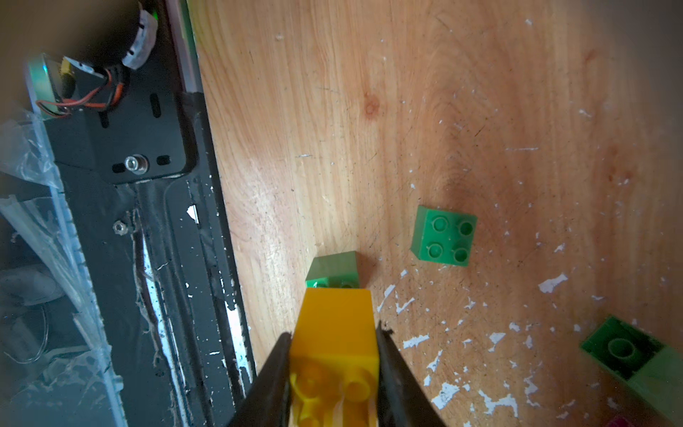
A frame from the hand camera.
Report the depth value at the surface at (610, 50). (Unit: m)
Around 0.150 m
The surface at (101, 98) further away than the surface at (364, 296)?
Yes
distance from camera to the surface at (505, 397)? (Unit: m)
Around 0.181 m
